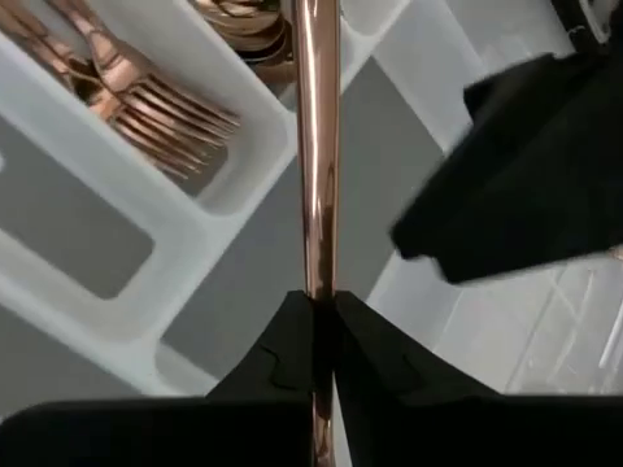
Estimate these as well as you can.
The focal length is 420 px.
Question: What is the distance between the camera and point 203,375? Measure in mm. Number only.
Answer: 200

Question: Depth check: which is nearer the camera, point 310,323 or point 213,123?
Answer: point 310,323

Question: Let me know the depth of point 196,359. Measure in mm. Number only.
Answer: 198

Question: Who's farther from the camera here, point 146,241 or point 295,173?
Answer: point 295,173

